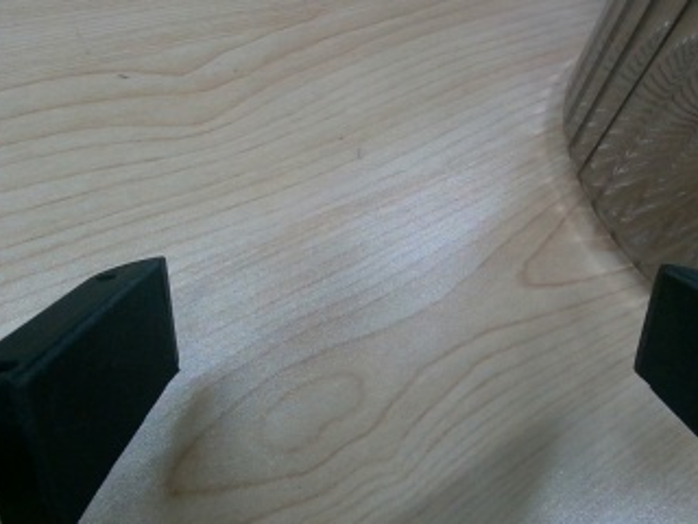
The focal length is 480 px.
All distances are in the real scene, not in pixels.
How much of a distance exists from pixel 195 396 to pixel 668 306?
0.10m

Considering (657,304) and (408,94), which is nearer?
(657,304)

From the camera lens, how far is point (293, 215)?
0.13 m

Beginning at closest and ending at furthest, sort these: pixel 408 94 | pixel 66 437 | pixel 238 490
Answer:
pixel 66 437 < pixel 238 490 < pixel 408 94

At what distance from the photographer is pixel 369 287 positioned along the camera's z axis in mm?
123

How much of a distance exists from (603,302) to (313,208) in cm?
8.4

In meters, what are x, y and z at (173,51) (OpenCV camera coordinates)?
(-0.061, -0.073, 0.165)

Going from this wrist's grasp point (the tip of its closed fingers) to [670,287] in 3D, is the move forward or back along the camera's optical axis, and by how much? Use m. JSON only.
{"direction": "back", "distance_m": 0.035}

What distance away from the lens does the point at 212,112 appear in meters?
0.15

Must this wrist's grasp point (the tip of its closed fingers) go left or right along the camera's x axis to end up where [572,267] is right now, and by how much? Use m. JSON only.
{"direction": "right", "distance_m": 0.050}

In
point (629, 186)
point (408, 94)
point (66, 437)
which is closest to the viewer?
point (66, 437)

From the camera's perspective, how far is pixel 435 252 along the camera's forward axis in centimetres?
13.0

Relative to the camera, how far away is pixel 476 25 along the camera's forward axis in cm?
19.2

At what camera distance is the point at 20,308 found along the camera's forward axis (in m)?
0.11

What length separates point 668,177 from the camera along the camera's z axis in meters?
0.12

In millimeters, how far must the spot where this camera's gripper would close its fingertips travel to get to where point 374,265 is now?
16

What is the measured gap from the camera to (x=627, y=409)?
11.1 cm

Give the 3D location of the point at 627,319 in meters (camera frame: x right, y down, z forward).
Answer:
(0.074, 0.015, 0.124)

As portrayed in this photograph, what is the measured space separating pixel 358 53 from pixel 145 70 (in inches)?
2.93

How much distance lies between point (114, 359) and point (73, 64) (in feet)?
0.42

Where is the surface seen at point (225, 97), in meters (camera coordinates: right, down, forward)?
(-0.040, -0.054, 0.155)

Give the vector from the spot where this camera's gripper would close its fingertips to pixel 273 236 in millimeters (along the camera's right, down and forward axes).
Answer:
(-33, -14, 15)

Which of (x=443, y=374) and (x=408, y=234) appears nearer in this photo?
(x=443, y=374)

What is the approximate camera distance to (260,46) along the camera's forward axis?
0.561 ft

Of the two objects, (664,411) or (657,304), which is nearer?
(657,304)

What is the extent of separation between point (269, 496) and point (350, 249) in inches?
2.45

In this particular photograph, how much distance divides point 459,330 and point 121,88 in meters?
0.13
